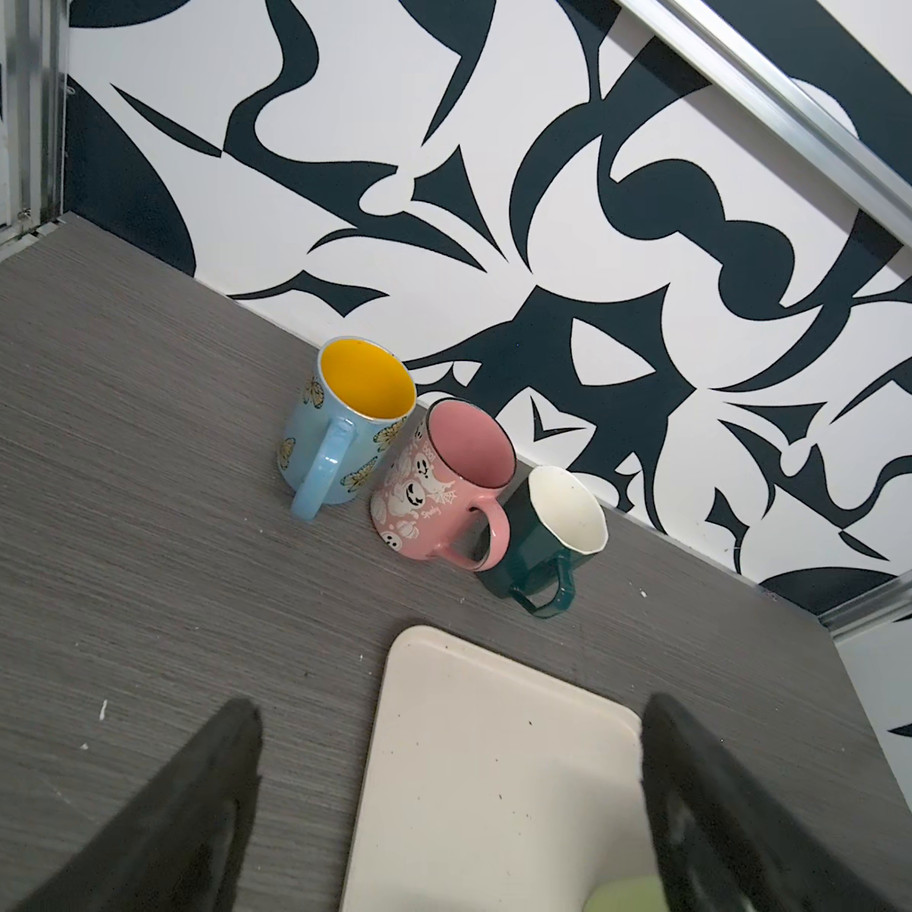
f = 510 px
Prompt: If only the handle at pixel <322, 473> can move, must it move right to line up with the gripper? Write 1 for yes and 0 for no.
Response: 1

Prompt: which way from the dark green mug at pixel <550, 539> is the gripper in the image, left or right?
Response: left

Prompt: In the camera's frame, what displacement brings the pink mug at pixel <449, 476> to where the dark green mug at pixel <550, 539> is? Give left/right, up/down and forward/back. Measure in cm.
Response: right: 8.1 cm; down: 4.9 cm; forward: 2.5 cm

Prompt: With a forward move of 60 cm, do the fingertips end up short of where they'd be level with the handle? Write 1 for yes and 0 for no.
Response: 0

